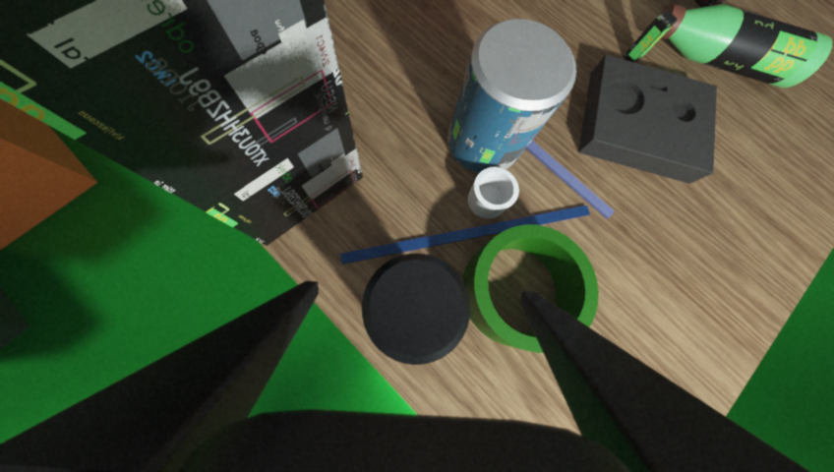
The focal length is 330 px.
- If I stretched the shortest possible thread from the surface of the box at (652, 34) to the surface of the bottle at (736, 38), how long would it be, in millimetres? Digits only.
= 12
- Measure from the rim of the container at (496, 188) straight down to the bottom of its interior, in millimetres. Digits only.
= 28
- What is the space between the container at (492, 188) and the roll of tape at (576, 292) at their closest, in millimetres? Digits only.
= 20
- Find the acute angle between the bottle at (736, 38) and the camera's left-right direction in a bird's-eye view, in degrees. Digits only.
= 17
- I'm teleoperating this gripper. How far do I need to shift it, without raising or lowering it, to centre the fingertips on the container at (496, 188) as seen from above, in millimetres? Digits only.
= 127
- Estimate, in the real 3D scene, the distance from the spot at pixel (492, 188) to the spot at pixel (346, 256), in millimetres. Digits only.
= 150
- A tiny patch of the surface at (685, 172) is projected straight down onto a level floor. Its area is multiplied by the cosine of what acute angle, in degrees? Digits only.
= 90
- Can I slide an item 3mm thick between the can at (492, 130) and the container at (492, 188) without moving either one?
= yes
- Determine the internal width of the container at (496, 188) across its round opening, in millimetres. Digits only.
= 31
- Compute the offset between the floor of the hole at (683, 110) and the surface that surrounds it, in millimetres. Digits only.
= 7
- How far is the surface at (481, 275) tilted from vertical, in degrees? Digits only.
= 90
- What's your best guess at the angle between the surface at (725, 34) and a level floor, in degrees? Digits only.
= 47
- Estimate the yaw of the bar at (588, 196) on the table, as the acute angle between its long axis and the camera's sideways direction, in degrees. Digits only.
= 44
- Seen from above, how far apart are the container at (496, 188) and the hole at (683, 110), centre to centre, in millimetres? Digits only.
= 215
